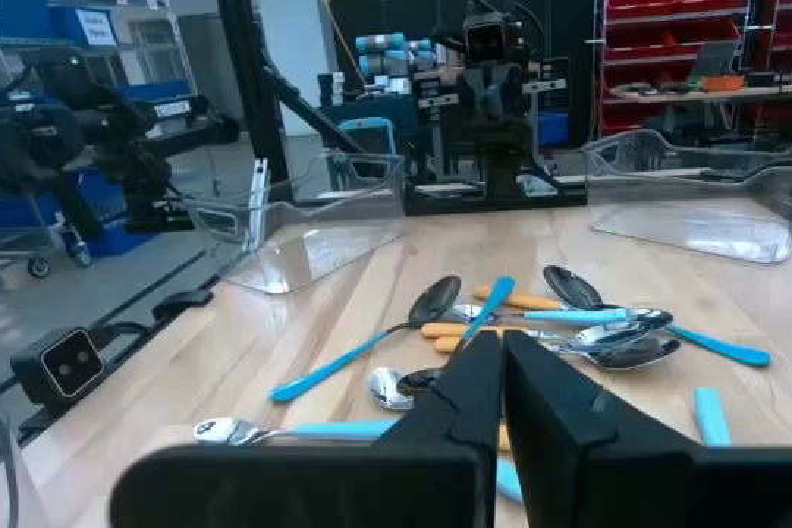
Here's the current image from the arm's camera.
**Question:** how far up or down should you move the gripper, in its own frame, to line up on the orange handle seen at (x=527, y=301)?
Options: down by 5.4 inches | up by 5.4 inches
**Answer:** down by 5.4 inches

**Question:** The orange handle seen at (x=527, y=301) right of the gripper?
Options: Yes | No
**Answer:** Yes

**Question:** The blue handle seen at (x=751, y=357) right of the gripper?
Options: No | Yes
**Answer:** Yes

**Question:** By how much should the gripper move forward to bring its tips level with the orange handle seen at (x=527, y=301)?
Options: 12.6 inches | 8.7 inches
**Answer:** 12.6 inches

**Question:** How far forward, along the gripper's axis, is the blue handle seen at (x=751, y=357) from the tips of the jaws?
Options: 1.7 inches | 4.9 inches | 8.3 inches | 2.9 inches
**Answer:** 8.3 inches

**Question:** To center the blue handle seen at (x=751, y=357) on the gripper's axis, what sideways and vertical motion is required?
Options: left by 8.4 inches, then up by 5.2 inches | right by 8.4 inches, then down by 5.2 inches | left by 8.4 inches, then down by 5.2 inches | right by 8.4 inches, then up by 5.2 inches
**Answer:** right by 8.4 inches, then down by 5.2 inches

